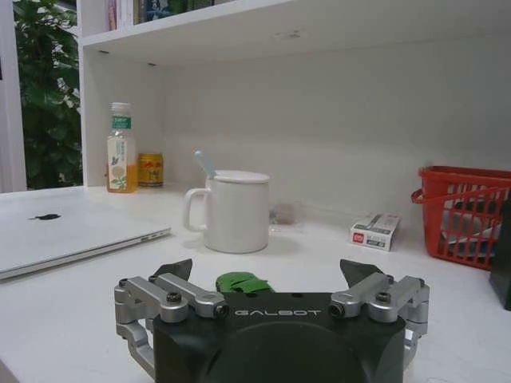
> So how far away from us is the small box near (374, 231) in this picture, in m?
0.452
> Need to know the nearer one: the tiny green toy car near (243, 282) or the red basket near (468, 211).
tiny green toy car
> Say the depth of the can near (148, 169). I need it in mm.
768
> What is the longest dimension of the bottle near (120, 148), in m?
0.202
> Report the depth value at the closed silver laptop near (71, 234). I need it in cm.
39.6
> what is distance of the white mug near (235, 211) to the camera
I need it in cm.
39.0
